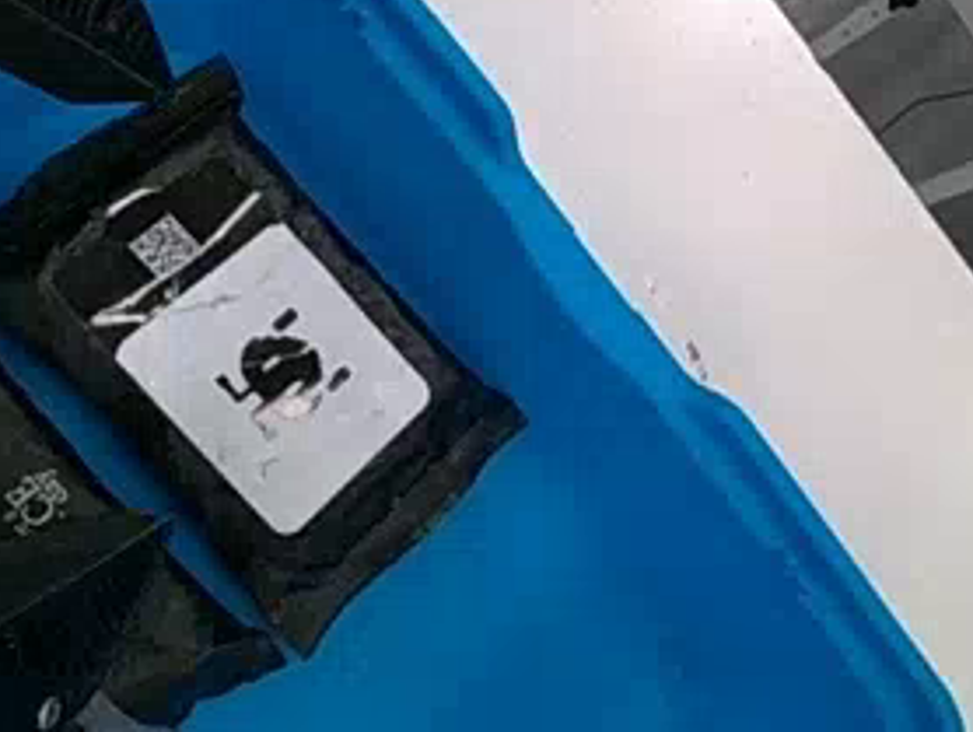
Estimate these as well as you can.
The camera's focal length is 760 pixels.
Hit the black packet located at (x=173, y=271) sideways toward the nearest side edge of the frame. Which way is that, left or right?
left
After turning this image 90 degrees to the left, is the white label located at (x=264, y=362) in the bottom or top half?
bottom
